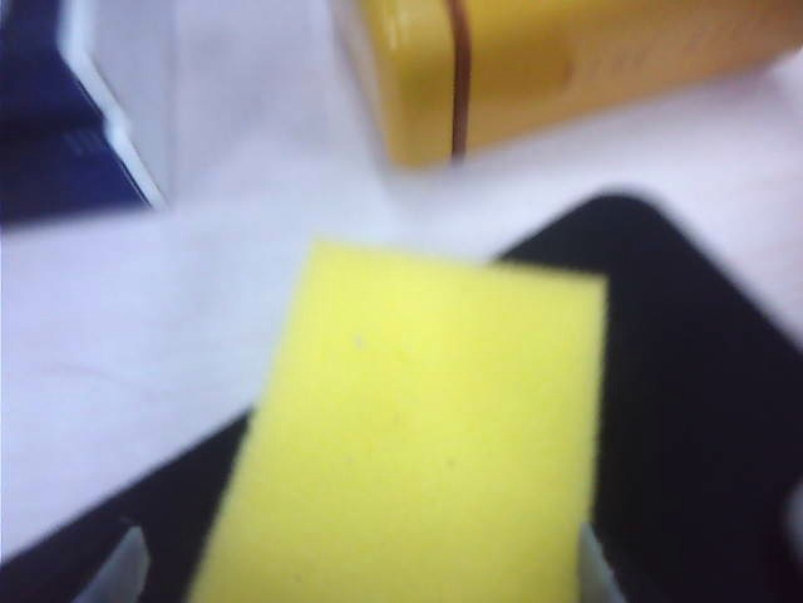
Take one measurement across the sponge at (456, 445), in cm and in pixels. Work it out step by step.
Actual size ≈ 6.8 cm
Edge pixels: (251, 421), (592, 461)
Size in pixels = √((592 − 251)² + (461 − 421)²) = 343 px
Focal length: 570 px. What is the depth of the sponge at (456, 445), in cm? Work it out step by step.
Depth = focal length × actual size / size in pixels = 570 × 6.8 / 343 = 11.3 cm
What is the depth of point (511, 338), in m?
0.120
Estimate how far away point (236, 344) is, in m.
0.161
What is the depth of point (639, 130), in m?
0.182
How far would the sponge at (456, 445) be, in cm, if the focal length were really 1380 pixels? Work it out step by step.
Depth = focal length × actual size / size in pixels = 1380 × 6.8 / 343 = 27.4 cm
